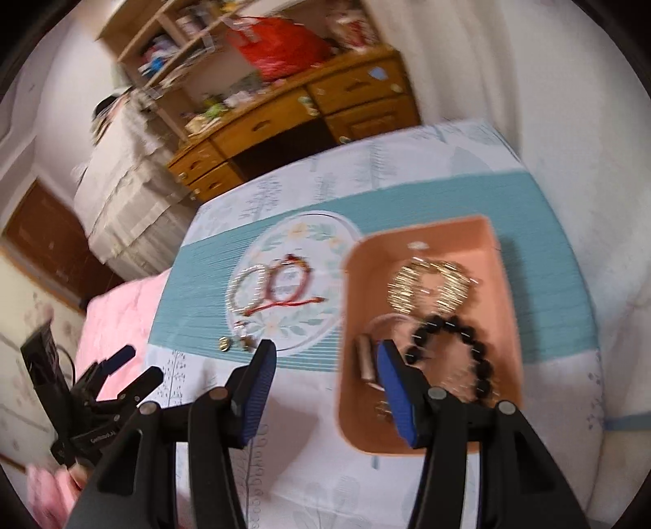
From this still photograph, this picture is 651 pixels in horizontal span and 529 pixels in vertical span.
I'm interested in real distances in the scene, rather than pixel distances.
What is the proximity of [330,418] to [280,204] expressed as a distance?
321 mm

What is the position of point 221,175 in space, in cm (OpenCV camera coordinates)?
(-51.1, -51.0, 106.1)

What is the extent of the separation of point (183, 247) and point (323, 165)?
1.162ft

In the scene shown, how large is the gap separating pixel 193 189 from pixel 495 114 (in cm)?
132.7

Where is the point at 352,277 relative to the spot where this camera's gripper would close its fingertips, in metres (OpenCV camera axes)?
(0.021, -0.039, 0.084)

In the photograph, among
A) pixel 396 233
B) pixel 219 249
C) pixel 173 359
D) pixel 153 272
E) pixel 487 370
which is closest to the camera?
pixel 487 370

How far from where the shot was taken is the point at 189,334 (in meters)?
0.34

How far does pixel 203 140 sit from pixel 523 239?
1173 millimetres

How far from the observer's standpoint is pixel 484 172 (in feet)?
0.81

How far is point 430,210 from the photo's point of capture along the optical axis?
0.26 metres

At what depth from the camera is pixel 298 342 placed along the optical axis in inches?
9.84

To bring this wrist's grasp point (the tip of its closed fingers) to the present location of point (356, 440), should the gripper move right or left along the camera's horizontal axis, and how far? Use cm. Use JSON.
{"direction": "right", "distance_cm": 1.9}

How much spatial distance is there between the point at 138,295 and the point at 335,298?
0.94 m

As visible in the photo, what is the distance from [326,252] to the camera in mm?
293

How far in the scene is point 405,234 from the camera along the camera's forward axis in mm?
207

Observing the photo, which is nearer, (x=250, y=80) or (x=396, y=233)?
(x=396, y=233)

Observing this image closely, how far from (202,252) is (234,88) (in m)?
1.28

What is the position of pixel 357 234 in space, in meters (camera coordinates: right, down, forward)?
(0.036, -0.054, 0.287)

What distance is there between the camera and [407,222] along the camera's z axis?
26.4 cm

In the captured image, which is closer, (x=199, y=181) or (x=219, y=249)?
(x=219, y=249)

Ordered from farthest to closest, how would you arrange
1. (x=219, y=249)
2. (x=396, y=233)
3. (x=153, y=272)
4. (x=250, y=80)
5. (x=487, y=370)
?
(x=153, y=272), (x=250, y=80), (x=219, y=249), (x=396, y=233), (x=487, y=370)

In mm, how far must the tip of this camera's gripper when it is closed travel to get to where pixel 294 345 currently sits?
129

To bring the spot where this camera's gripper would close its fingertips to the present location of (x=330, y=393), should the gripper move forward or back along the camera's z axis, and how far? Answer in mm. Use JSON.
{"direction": "forward", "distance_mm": 79}

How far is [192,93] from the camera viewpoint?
1.05 m

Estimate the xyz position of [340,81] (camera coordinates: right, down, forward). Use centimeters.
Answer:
(4.6, -68.9, 66.1)

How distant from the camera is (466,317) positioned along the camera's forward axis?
187mm

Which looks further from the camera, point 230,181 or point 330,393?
point 230,181
